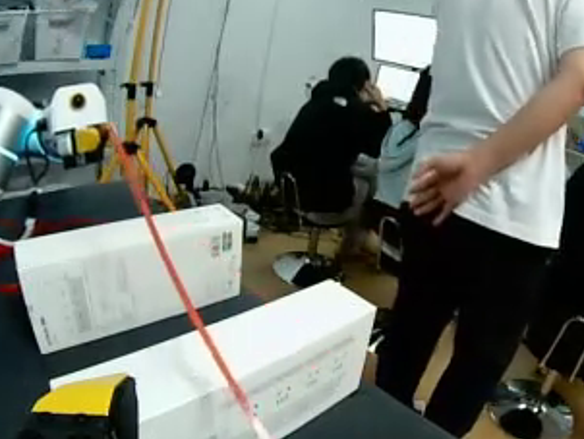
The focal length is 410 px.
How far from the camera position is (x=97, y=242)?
404 millimetres

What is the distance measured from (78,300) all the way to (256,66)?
2713mm

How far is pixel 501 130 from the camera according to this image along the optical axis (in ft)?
1.954

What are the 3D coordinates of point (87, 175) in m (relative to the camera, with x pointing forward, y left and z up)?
(2.251, 1.253, 0.254)

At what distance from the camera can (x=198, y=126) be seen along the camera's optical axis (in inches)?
106.57

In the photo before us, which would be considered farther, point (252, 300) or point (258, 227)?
point (258, 227)

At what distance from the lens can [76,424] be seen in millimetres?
79

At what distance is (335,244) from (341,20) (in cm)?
199.6

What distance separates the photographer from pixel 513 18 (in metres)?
0.616

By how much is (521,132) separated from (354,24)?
10.222ft

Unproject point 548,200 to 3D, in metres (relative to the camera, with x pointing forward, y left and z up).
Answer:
(0.640, -0.466, 0.034)

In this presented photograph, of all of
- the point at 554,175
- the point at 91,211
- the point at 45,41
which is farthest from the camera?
the point at 45,41

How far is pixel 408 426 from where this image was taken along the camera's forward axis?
35.3cm

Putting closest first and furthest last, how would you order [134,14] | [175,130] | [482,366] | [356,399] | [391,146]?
[356,399]
[482,366]
[391,146]
[134,14]
[175,130]

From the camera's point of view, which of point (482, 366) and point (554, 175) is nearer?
point (554, 175)

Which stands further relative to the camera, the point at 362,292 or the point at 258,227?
the point at 258,227

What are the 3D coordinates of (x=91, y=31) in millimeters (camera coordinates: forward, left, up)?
(1894, 1155, 999)

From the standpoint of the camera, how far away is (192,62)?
98.09 inches

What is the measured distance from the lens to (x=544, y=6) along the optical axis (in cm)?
57.4

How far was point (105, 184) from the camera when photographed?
83.9 centimetres

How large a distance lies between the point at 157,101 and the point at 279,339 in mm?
2451

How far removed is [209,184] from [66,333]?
2603 mm

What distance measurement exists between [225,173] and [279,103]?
2.248ft
